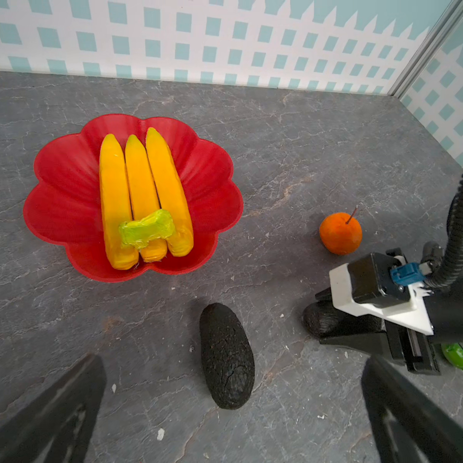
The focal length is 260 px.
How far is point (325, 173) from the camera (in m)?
0.500
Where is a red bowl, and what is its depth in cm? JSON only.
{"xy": [63, 201], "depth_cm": 31.2}
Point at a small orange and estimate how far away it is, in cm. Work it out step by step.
Position in the image: (341, 234)
Opposite edges: (322, 241), (360, 225)
Size in the image = sqrt((360 - 322)^2 + (241 - 225)^2) = 41 px
Real size: about 5.8 cm
Distance from the camera = focal length * real size / size in the image = 260 * 5.8 / 41 = 36.8 cm
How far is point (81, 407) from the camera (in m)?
0.083
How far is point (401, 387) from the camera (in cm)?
7.5
